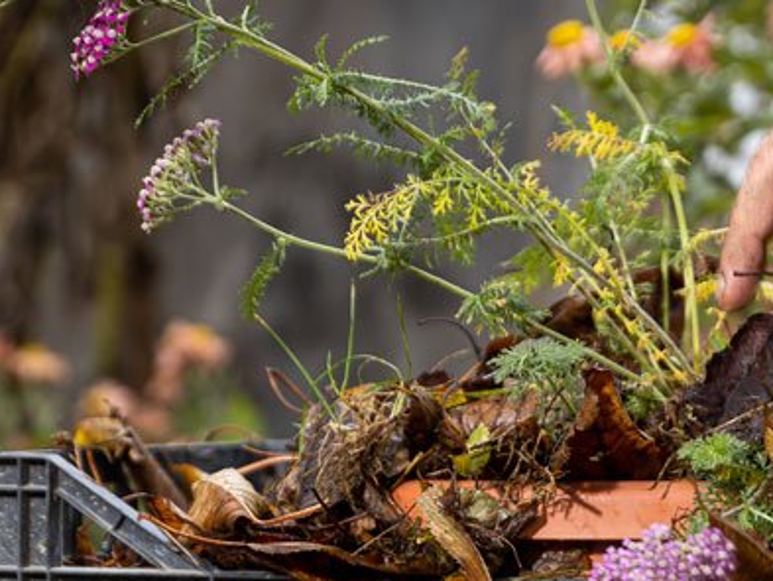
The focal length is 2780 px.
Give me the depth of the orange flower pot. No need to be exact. 92 cm
